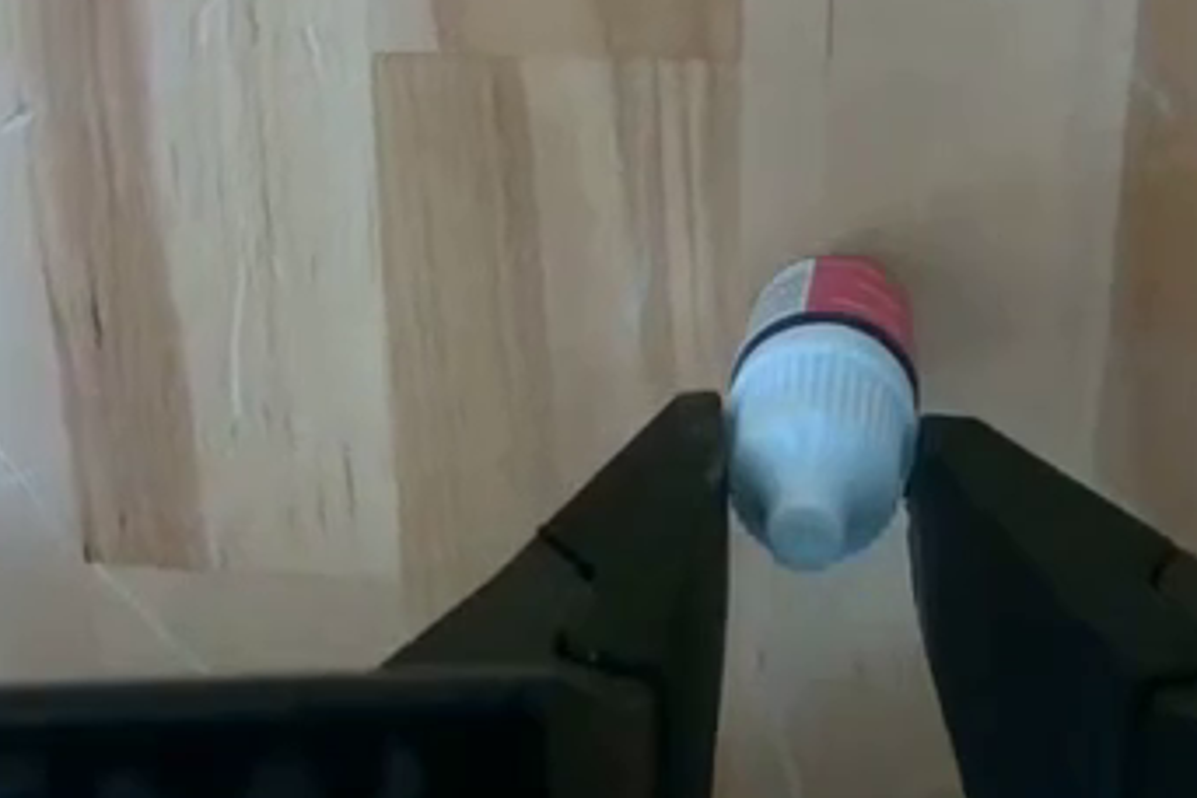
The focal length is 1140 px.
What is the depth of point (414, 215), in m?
0.136
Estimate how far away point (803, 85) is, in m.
0.129
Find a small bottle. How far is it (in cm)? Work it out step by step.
Position in the image: (817, 411)
Edge pixels: (726, 413), (918, 413)
Span in pixels = 918 - 726 = 192 px
Physical span ≈ 1.8 cm
Depth = focal length × physical span / span in pixels = 1140 × 1.8 / 192 = 10.7 cm
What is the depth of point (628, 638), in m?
0.062
